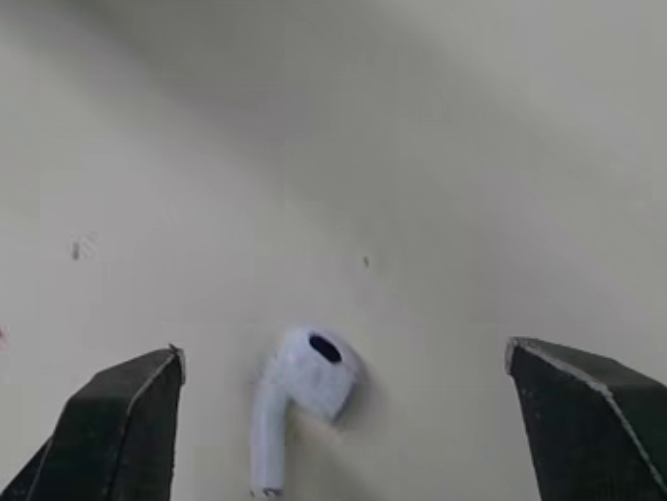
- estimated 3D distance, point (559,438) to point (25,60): 14.7 cm
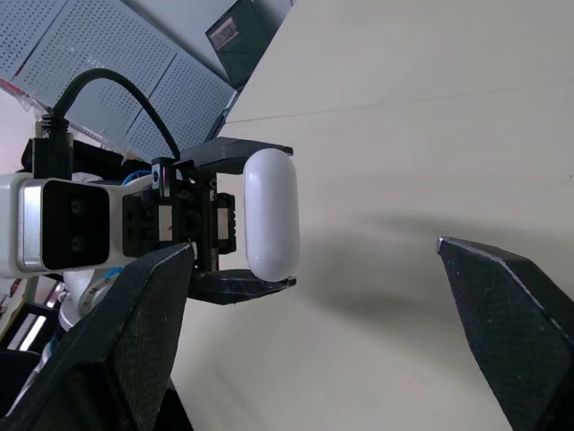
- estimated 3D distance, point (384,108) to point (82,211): 31.6 cm
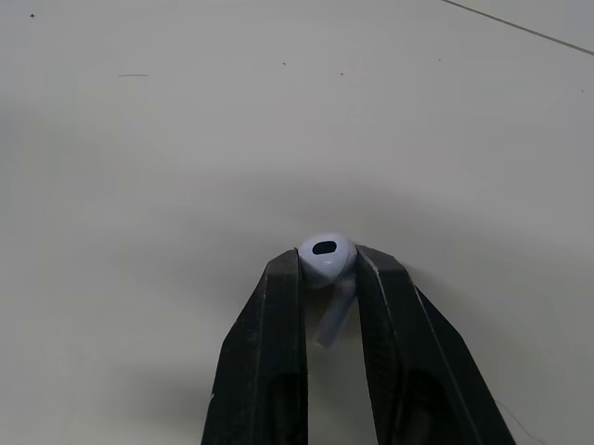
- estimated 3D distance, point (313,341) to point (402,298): 3.1 cm
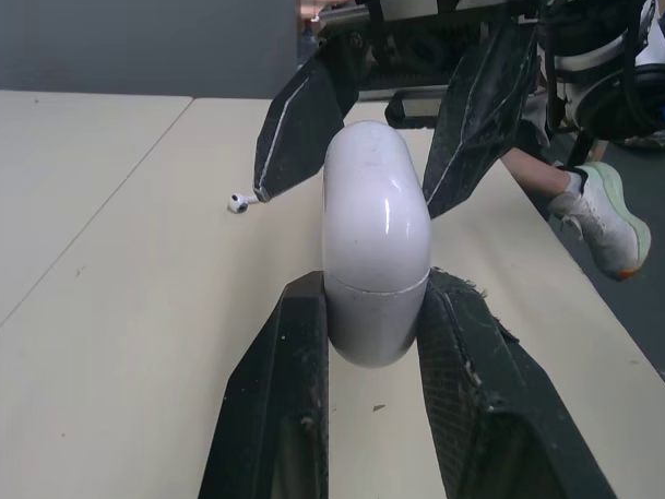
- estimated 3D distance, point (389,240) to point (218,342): 21.1 cm
